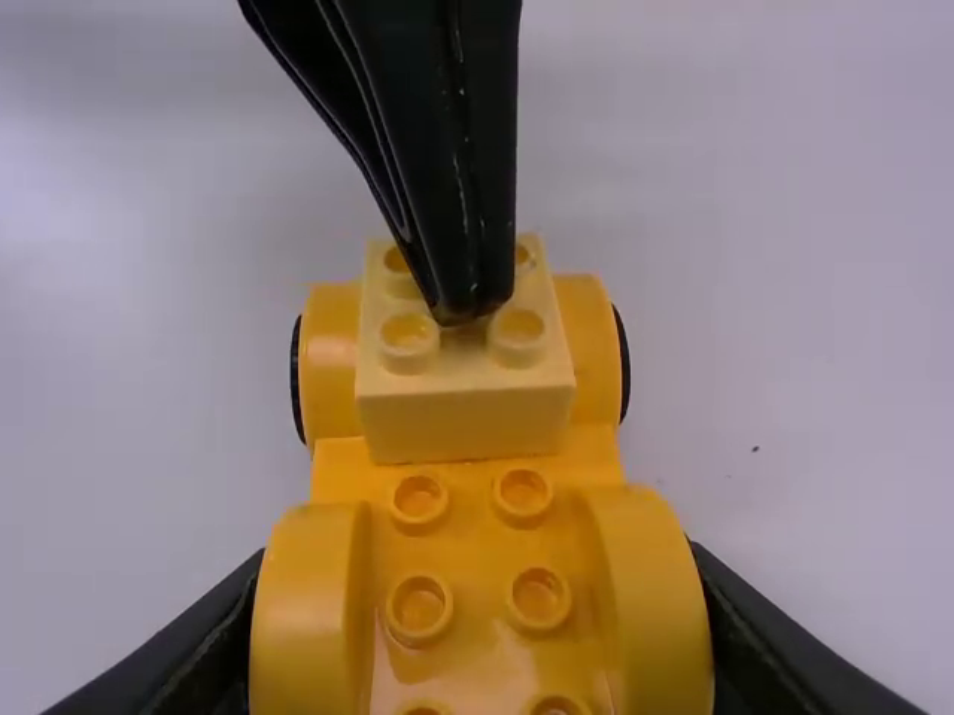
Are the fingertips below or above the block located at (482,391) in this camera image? below
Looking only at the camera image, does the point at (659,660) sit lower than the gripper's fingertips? yep
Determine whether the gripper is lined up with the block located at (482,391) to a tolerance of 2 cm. nope
